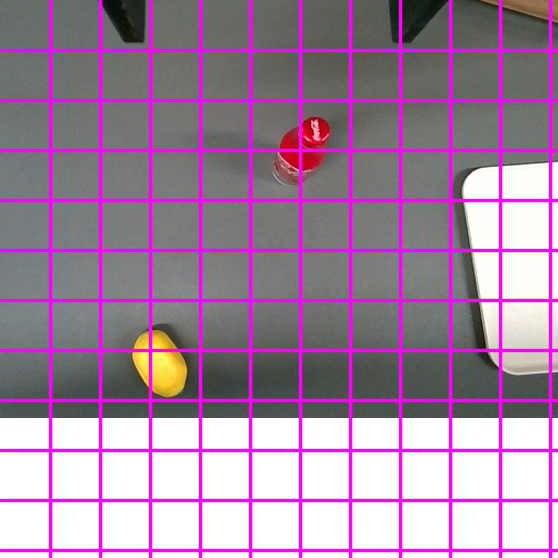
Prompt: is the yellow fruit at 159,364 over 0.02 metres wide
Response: Yes

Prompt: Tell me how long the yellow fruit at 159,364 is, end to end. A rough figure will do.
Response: 0.08 metres

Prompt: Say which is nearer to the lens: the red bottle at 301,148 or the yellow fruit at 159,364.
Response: The red bottle

